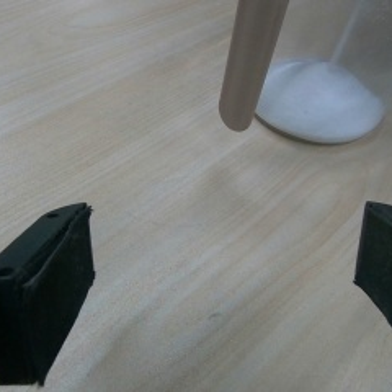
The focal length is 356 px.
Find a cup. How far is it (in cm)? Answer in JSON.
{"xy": [376, 50], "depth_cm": 14.2}
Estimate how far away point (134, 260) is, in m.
0.140
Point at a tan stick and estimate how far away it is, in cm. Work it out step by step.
Position in the image: (247, 61)
Opposite edges: (230, 56), (268, 67)
Size in the image = √((268 - 230)² + (67 - 56)²) = 40 px
Physical size ≈ 1.5 cm
Distance = focal length · physical size / size in the image = 356 · 1.5 / 40 = 13.3 cm
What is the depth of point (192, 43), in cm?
23.2
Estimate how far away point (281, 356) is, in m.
0.123
